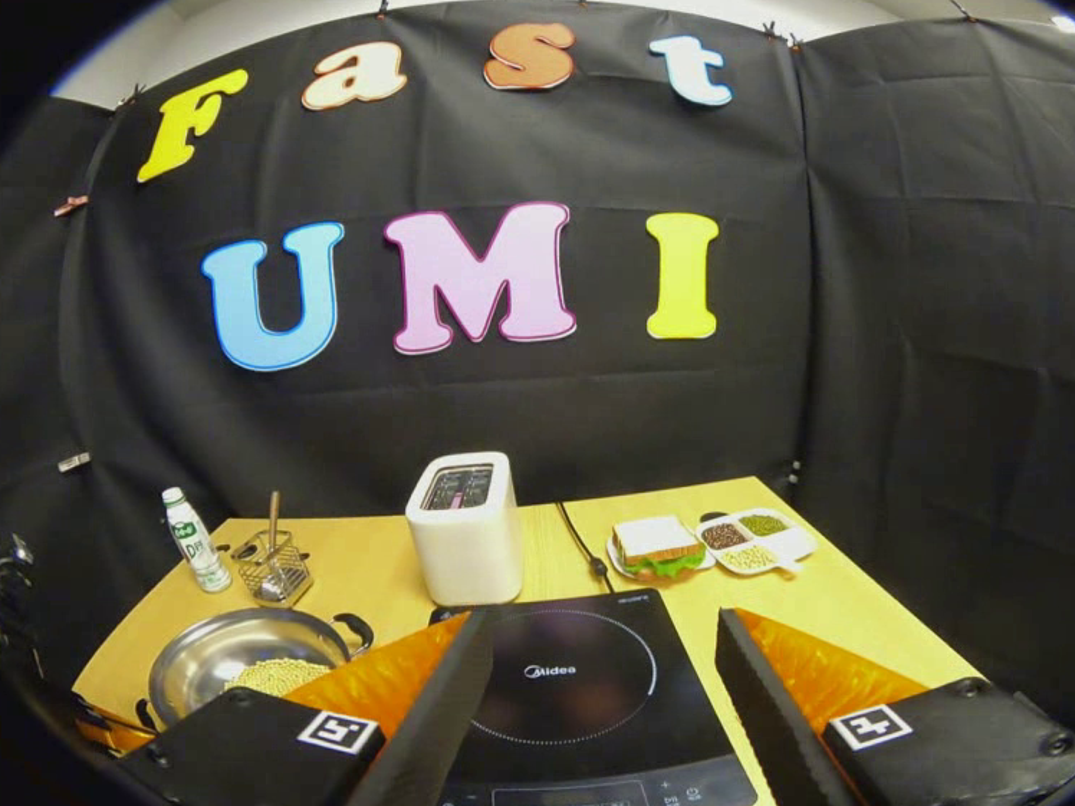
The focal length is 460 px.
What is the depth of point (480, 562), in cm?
53.9
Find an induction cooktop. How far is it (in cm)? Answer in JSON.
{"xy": [595, 752], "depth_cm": 27.6}
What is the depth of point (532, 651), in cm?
41.3
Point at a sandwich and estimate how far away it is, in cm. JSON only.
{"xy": [660, 550], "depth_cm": 59.5}
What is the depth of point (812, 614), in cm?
47.6
